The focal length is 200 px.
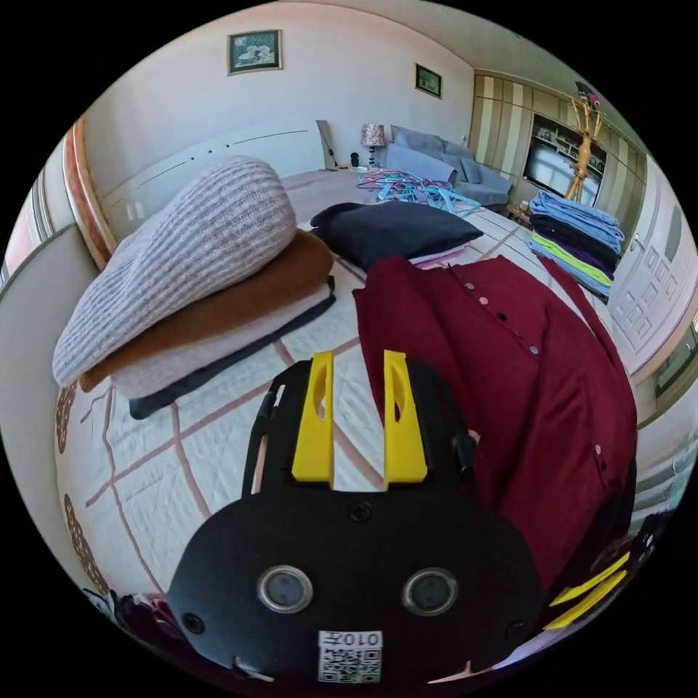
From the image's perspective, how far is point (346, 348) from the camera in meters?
0.289

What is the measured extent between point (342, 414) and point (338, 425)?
0.56 inches

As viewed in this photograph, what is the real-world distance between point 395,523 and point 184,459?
0.957 ft

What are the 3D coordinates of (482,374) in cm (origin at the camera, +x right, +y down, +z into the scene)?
(18.0, 2.5, 24.5)

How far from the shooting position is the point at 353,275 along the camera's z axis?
38.7 cm

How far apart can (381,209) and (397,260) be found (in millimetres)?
264

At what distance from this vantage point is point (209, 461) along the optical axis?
0.648ft

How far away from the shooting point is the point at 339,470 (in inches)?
7.83

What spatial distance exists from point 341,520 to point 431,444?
43mm

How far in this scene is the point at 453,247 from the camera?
38.7cm

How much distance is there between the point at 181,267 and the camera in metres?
0.139

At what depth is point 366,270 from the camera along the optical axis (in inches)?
14.05

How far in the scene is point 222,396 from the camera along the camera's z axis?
246mm

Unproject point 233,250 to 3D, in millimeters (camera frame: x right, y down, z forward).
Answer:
(-112, -101, 161)

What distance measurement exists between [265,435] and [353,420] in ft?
0.549

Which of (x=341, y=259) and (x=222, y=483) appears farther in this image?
(x=341, y=259)

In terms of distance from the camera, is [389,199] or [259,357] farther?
[389,199]

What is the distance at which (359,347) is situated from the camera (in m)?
0.291

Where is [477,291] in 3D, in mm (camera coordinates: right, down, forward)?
(249, -127, 345)

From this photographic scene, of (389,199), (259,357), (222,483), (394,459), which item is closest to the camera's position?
(394,459)

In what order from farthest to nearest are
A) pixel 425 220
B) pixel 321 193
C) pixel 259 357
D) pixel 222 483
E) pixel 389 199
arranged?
pixel 321 193, pixel 389 199, pixel 425 220, pixel 259 357, pixel 222 483

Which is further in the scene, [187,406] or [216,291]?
[187,406]

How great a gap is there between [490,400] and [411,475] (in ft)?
0.749
